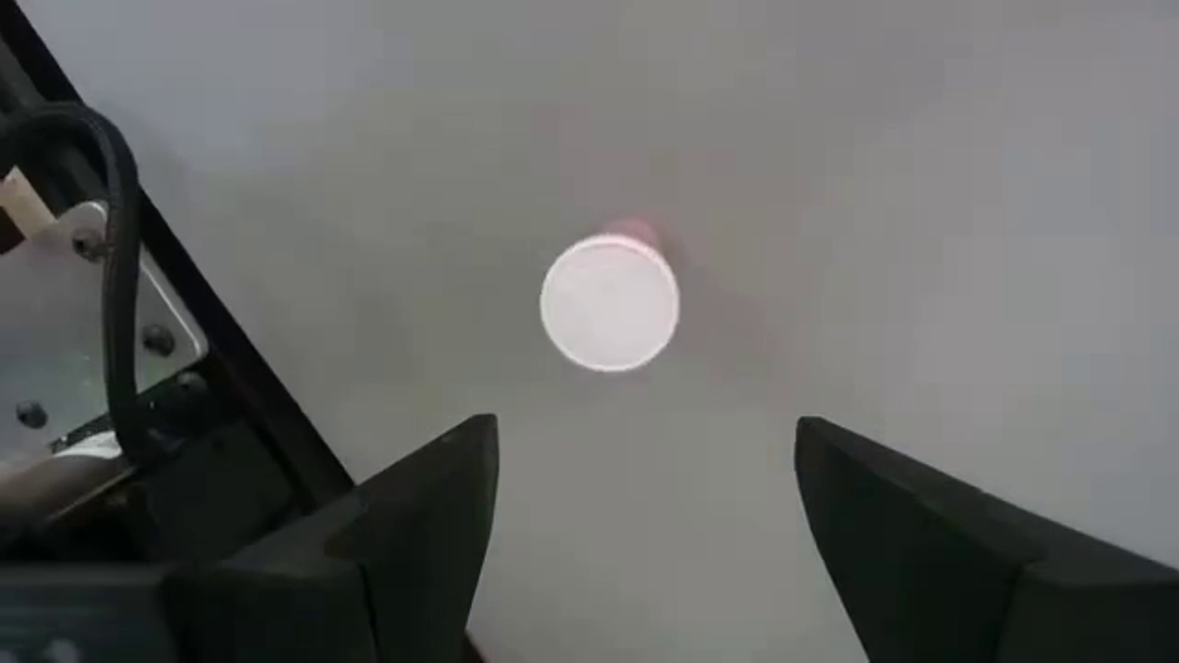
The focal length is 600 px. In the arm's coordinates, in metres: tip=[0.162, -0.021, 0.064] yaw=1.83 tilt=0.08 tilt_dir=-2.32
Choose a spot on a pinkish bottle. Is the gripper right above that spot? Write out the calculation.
Pinkish bottle: pixel (612, 302)
Where the gripper would land: (638, 322)
Offset right in the image ≈ -0.008 m
Offset up in the image ≈ 0.021 m
Image right, in the arm's axes = (cos(yaw), sin(yaw)) = (cos(1.83), sin(1.83)) = (-0.256, 0.967)
Image up, in the arm's axes = (-sin(yaw), cos(yaw)) = (-0.967, -0.256)
Move = offset right * image right + offset up * image up = -0.008 * (-0.256, 0.967) + 0.021 * (-0.967, -0.256) = (-0.018, -0.013) m
Goal = tip + move = (0.162, -0.021) + (-0.018, -0.013) = (0.144, -0.034) m
Distance to move = sqrt((-0.018)^2 + (-0.013)^2) = 0.022 m
Lined up (within 0.02 m)? 0.022 >= 0.02, so no
